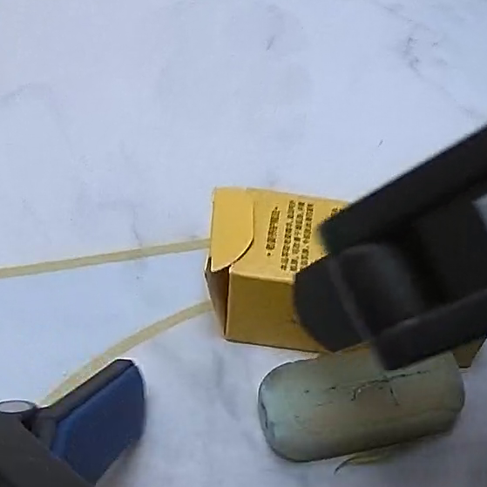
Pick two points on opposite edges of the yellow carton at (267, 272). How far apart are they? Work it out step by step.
True size ≈ 4.1 cm
Edge pixels: (257, 343), (280, 192)
Apparent size = √((280 − 257)² + (343 − 192)²) = 153 px
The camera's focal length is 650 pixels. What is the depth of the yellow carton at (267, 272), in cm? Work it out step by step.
Depth = focal length × true size ÷ apparent size = 650 × 4.1 ÷ 153 = 17.4 cm
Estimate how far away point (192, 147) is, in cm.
23.0
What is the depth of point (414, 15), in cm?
32.9
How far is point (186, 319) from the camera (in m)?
0.18
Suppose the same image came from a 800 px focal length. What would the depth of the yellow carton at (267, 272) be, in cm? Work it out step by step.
Depth = focal length × true size ÷ apparent size = 800 × 4.1 ÷ 153 = 21.4 cm
